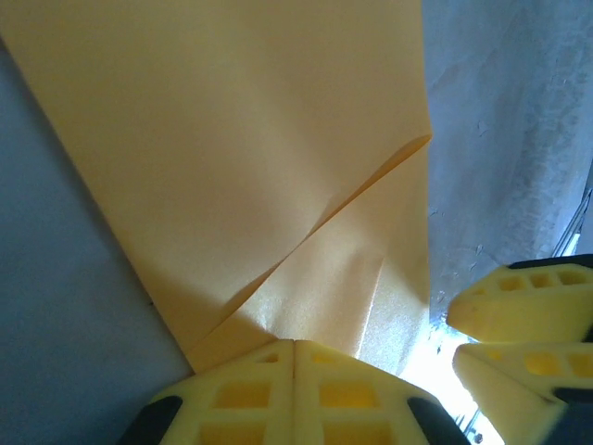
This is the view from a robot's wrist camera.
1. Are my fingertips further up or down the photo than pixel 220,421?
up
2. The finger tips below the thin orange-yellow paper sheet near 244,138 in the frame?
yes
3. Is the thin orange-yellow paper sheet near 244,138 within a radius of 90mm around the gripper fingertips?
yes
